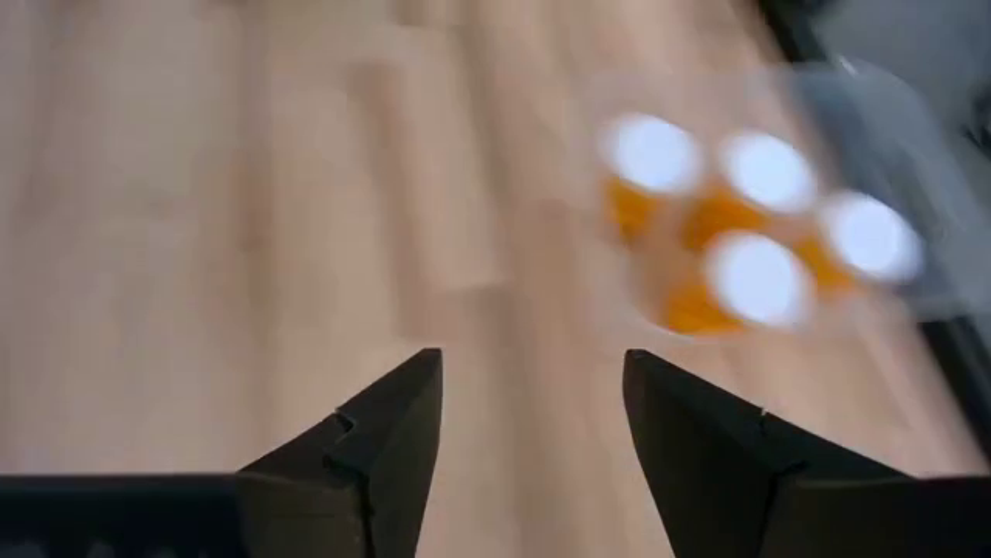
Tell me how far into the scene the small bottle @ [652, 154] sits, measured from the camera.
about 0.253 meters
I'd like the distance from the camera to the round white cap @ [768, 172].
about 0.259 meters
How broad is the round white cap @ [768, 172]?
about 0.051 meters
